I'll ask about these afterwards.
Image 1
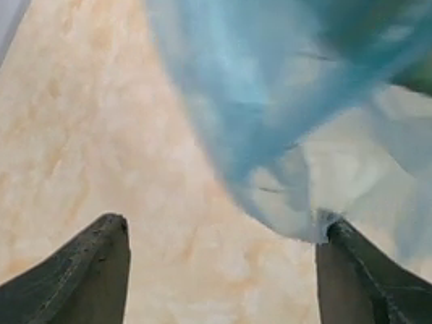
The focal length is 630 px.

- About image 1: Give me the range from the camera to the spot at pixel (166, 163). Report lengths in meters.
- 0.515 m
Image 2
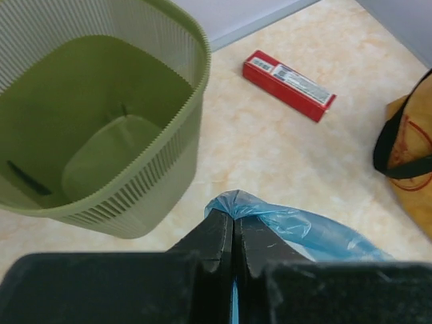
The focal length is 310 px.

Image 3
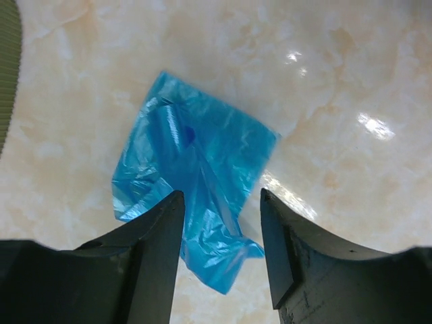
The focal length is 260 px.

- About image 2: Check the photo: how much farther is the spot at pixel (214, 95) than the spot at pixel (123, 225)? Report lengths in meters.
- 0.239 m
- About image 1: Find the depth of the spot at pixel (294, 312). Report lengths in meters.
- 0.435 m
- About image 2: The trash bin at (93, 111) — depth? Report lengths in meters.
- 0.543 m
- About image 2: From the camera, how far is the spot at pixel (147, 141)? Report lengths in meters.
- 0.587 m
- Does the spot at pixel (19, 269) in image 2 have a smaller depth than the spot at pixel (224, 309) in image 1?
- Yes
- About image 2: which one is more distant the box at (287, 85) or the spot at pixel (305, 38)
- The spot at pixel (305, 38)
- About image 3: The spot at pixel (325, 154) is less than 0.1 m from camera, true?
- No
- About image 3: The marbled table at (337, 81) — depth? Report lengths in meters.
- 0.210 m
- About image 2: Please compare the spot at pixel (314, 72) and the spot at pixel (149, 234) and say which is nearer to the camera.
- The spot at pixel (149, 234)
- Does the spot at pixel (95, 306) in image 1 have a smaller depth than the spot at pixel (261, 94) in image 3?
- Yes
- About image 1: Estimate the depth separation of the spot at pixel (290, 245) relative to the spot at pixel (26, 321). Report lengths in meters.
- 0.358 m
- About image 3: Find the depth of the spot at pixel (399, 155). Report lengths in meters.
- 0.217 m
